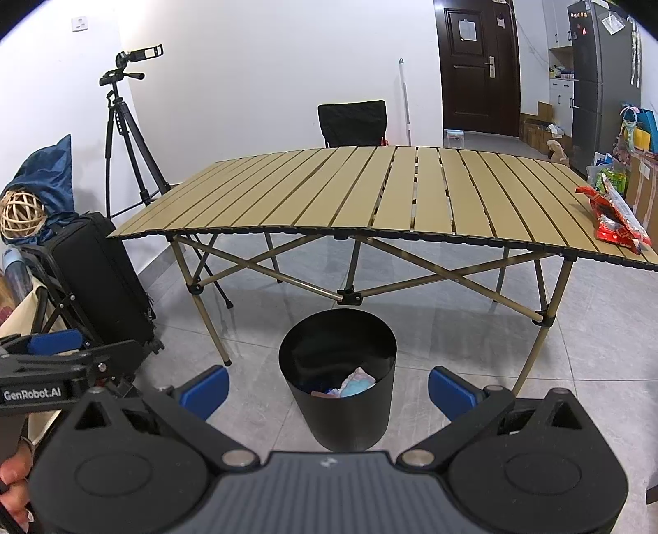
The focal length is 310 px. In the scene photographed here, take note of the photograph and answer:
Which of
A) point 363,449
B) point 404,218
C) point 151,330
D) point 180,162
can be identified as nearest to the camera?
point 404,218

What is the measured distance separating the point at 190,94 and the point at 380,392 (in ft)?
8.67

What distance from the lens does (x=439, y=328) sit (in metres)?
0.92

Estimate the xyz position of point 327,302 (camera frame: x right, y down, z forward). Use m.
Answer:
(-0.012, 0.019, 1.082)

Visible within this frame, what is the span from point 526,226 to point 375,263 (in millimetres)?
846

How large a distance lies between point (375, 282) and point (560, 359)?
0.72 meters

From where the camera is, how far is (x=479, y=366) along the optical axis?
782 mm

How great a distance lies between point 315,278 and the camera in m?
1.21

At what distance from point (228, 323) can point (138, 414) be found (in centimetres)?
104.9

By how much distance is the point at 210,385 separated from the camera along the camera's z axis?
10.6 cm

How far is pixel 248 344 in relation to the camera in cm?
97.2

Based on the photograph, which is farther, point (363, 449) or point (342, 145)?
point (342, 145)

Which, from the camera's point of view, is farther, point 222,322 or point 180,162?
point 180,162

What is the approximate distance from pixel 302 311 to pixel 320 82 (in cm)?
164.1

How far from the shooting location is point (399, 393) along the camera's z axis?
2.482ft

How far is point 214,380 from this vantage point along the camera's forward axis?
10.9 cm

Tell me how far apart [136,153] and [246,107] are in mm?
1266

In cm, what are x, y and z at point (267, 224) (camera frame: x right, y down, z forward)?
(-10.4, -11.9, 48.0)

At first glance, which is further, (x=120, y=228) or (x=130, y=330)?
(x=130, y=330)

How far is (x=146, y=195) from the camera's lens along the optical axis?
0.99 m

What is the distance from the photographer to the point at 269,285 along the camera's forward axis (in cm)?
120.4

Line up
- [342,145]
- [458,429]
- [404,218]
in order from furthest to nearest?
[342,145] > [404,218] > [458,429]

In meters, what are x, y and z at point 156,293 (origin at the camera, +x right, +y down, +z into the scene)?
(-0.827, -0.015, 1.286)
